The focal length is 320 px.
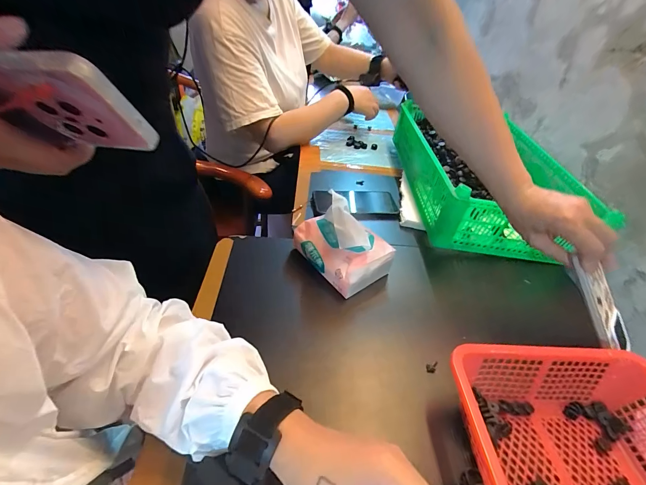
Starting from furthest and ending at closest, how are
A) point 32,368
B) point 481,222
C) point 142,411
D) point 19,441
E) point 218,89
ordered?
point 218,89
point 481,222
point 142,411
point 19,441
point 32,368

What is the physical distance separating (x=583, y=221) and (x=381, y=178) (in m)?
0.430

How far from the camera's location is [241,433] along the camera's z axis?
245 mm

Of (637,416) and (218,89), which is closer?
(637,416)

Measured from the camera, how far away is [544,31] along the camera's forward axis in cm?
81.0

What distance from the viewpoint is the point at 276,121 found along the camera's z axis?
2.520 ft

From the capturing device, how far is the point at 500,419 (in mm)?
344

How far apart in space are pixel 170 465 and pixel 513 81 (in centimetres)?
116.5

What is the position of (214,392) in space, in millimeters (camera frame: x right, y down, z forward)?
(-94, 129, 275)

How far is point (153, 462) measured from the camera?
0.286m

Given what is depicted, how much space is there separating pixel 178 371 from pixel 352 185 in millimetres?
523

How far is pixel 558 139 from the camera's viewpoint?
748 millimetres

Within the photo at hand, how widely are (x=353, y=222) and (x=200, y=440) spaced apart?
302 mm

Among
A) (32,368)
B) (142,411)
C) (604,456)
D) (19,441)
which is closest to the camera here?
(32,368)

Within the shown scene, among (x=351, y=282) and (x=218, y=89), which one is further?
(x=218, y=89)

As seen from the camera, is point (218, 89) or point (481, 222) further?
point (218, 89)

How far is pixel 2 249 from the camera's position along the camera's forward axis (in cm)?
19.1

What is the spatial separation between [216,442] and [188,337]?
9.4 centimetres

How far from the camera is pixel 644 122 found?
0.555 m

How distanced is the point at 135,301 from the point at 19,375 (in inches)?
4.74

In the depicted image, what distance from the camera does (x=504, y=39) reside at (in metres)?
1.009

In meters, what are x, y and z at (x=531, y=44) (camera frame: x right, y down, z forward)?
(0.565, -0.535, 0.862)

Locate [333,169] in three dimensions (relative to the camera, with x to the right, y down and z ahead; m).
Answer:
(0.025, -0.175, 0.762)
